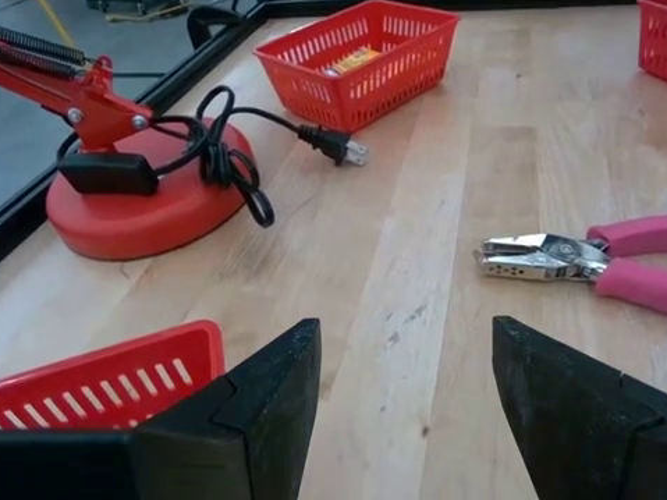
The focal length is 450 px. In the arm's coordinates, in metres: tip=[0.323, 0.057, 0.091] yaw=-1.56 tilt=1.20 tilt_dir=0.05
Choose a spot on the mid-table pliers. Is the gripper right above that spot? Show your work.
Mid-table pliers: at (650, 286)
Where the gripper would land: (414, 498)
Offset right in the picture ≈ 0.122 m
Offset up in the picture ≈ 0.083 m
Picture right, in the arm's axes = (cos(yaw), sin(yaw)) = (cos(-1.56), sin(-1.56)) = (0.011, -1.000)
Picture up, in the arm's axes = (-sin(yaw), cos(yaw)) = (1.000, 0.011)
Move = offset right * picture right + offset up * picture up = 0.122 * (0.011, -1.000) + 0.083 * (1.000, 0.011) = (0.084, -0.121) m
New position = tip + move = (0.323, 0.057) + (0.084, -0.121) = (0.407, -0.064) m
Distance to move = sqrt(0.084^2 + (-0.121)^2) = 0.147 m
Lined up (within 0.02 m)? 0.147 >= 0.02, so no
